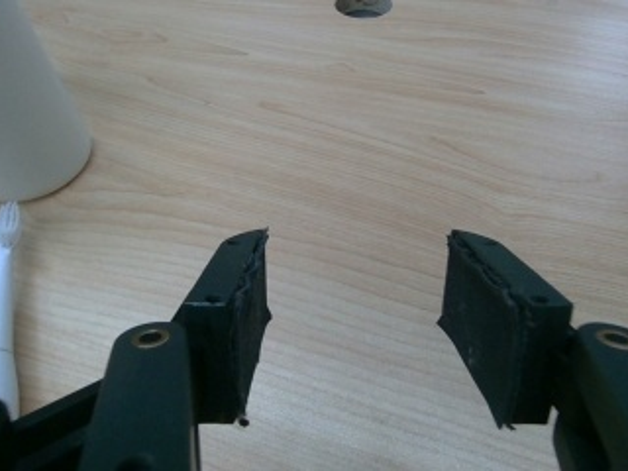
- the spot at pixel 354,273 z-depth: 20.9 centimetres
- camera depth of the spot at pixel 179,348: 6.6 centimetres
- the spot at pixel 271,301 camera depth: 20.1 centimetres
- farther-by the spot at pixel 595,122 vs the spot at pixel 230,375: 19.2 centimetres
